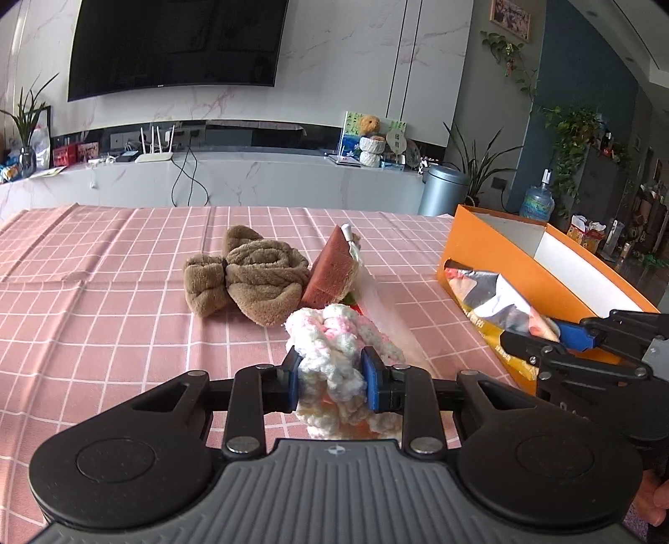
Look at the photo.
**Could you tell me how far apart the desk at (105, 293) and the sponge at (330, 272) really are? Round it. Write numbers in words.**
Twenty-seven centimetres.

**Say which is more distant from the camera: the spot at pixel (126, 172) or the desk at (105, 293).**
The spot at pixel (126, 172).

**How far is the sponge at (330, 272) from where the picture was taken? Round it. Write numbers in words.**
Twenty-eight centimetres.

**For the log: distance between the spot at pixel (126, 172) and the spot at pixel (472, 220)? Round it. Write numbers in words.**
One hundred fifty-four centimetres.

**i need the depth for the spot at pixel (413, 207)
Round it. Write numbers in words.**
One hundred seventy-eight centimetres.

